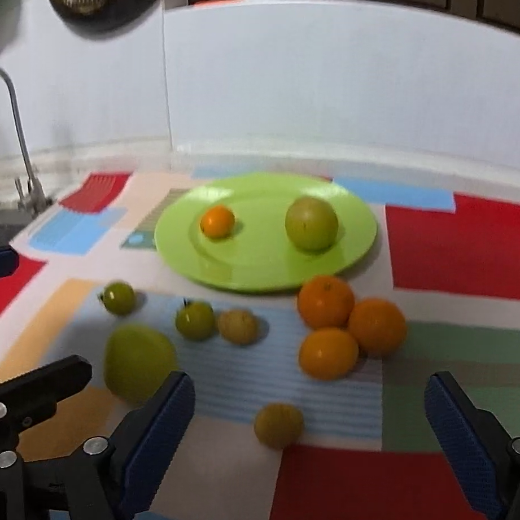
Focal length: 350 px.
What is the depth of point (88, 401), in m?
0.186
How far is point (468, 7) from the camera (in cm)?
32.8
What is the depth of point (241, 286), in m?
0.259
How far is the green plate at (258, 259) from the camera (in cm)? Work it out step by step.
True size ≈ 21.4 cm
Edge pixels: (154, 232), (376, 232)
Size in the image = 376 - 154 = 222 px
Depth = focal length · true size / size in the image = 350 · 21.4 / 222 = 33.7 cm
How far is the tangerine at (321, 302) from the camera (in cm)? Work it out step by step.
True size ≈ 4.0 cm
Edge pixels: (296, 302), (354, 302)
Size in the image = 354 - 296 = 58 px
Depth = focal length · true size / size in the image = 350 · 4.0 / 58 = 24.1 cm
